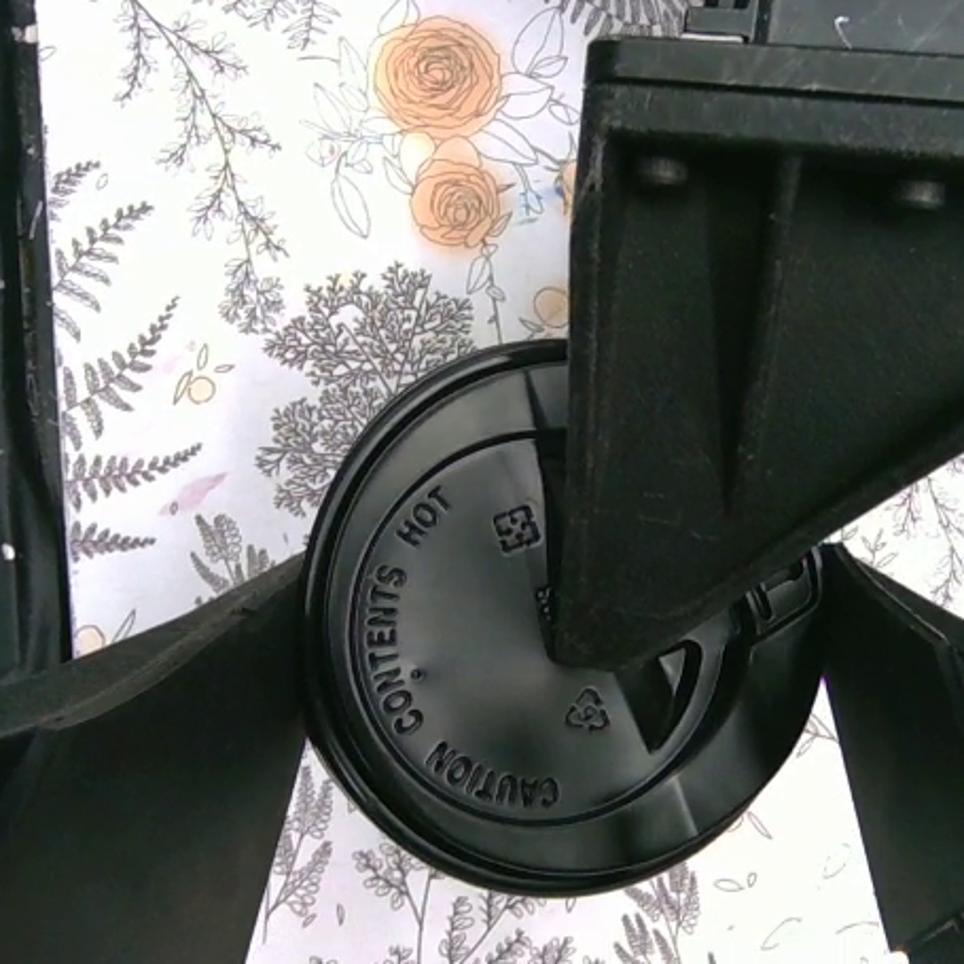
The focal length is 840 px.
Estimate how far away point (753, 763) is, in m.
0.134
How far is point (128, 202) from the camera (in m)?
0.236
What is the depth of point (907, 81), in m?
0.084
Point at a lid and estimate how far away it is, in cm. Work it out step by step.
Position in the image: (530, 774)
Edges: (341, 469), (734, 821)
Apparent size = √((734 - 341)² + (821 - 469)²) = 528 px
Physical size ≈ 8.4 cm
Distance from the camera = focal length · physical size / apparent size = 840 · 8.4 / 528 = 13.4 cm
